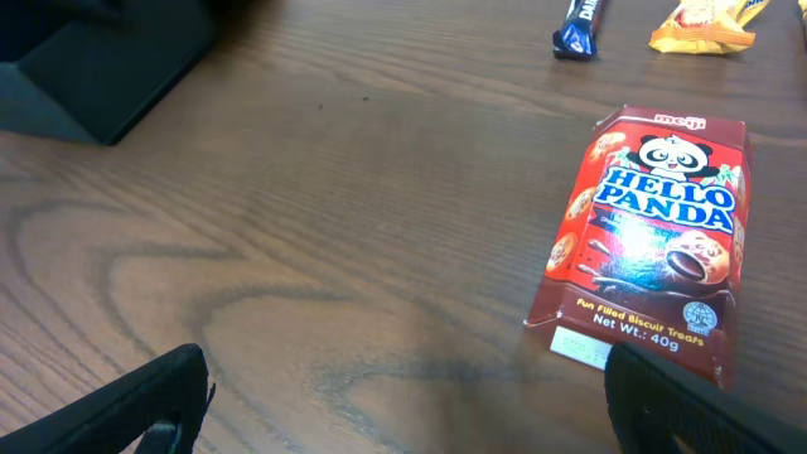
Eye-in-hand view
To push the yellow snack pack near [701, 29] toward the gripper, which side of it should your hand go on, right or left, as seen from the camera?
right
After a vertical cut through the gripper's center, which piece, right or left, should I keep to hold on to the yellow snack pack?
right
